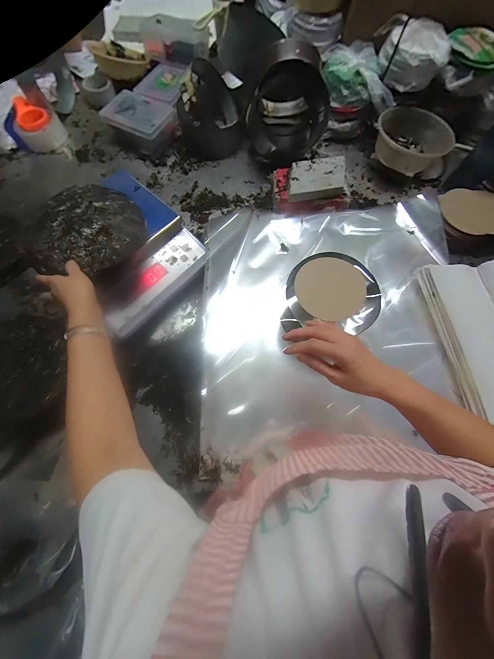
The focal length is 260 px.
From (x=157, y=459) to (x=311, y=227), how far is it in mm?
656

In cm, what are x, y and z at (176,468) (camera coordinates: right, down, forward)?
(-13.7, 27.1, 51.1)

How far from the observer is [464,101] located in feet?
2.358

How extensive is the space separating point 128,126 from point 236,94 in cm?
34.0

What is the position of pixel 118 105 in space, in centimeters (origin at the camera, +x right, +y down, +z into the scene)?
(-37.0, -64.4, 75.4)

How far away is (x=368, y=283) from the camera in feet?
1.715

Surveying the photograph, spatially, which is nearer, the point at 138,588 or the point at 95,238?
the point at 138,588

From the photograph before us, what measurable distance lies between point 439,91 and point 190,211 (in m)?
0.750

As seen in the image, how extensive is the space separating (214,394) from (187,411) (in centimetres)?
6.5

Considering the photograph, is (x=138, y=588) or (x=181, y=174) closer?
(x=138, y=588)

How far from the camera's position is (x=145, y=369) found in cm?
56.4

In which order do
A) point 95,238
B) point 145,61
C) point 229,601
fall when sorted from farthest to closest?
point 145,61
point 95,238
point 229,601

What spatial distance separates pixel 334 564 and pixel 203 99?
1.098 meters

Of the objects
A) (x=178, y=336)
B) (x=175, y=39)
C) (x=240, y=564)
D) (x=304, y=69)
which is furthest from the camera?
(x=175, y=39)

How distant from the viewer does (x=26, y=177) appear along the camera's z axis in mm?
748

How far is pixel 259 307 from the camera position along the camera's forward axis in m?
0.630

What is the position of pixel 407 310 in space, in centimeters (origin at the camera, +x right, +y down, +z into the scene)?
(38.1, -4.5, 62.2)

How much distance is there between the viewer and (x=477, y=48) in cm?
66.6

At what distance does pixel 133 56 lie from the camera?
0.885m

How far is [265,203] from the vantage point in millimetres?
736

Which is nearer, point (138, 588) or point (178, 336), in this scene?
point (138, 588)

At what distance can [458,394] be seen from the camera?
56.0 cm

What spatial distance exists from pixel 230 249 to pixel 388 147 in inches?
20.07
